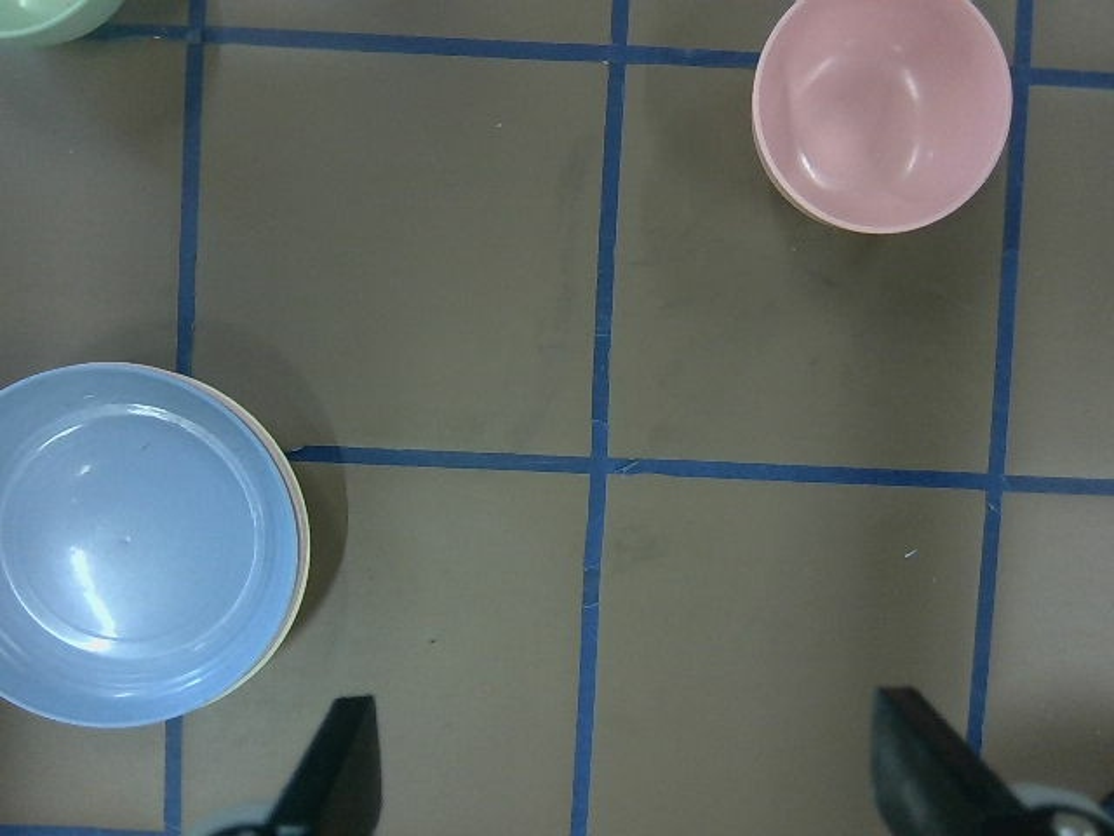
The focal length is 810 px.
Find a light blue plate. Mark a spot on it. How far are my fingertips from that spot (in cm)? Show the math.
Where the fingertips would meet: at (620, 709), depth ≈ 16.0 cm
Light blue plate: at (148, 518), depth ≈ 47.1 cm
Ahead = object depth − fingertip depth = 47.1 − 16.0 = 31.1 cm
Right of the fingertips ≈ -25.2 cm
Down from the fingertips ≈ 0.1 cm
Straight-line distance = √(ahead² + right² + down²) = √(31.1² + (-25.2)² + 0.1²) = 40.0 cm
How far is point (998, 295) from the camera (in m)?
0.478
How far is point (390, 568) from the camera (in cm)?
48.0
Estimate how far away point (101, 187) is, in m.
0.469
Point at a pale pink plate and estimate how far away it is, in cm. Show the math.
Position in the image: (883, 96)
Edge pixels: (752, 116), (1010, 116)
Span in the image = 1010 − 752 = 258 px
Real span ≈ 13.3 cm
Distance from the camera = focal length × real span / span in the image = 810 × 13.3 / 258 = 41.8 cm
